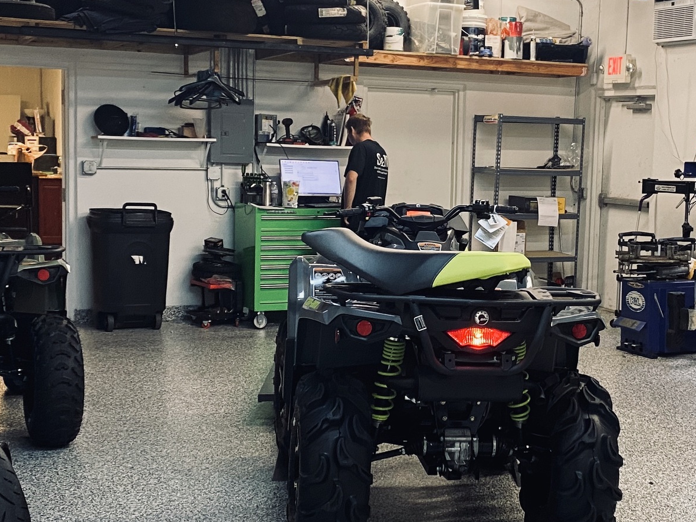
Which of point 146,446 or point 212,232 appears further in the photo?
point 212,232

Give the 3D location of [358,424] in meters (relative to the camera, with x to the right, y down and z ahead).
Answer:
(0.04, 0.52, 3.59)

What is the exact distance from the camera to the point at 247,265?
9014 millimetres

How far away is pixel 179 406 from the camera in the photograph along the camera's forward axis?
19.8ft

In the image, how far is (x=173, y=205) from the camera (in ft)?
30.4

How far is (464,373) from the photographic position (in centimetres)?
347

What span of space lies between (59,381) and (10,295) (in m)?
0.45

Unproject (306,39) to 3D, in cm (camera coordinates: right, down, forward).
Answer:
(-31, -170, 877)

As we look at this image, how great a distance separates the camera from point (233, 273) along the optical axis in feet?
29.4

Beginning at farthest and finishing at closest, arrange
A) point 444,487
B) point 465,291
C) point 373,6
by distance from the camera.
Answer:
point 373,6, point 444,487, point 465,291

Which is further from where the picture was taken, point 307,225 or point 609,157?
point 609,157

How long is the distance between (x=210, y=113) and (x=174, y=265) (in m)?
1.27

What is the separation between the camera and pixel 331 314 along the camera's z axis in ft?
11.6

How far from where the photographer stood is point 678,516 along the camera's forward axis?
14.0 ft

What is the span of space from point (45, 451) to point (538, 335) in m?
2.61

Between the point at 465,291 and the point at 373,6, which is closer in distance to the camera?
the point at 465,291

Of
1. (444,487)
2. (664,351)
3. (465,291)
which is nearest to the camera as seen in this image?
(465,291)

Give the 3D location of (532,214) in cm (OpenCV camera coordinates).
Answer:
(165, -41, 993)

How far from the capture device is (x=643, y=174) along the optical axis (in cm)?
984

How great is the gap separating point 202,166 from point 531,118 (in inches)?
123

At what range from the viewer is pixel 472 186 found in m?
10.5

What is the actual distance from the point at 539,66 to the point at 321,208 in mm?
2840

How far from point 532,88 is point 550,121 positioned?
0.36m
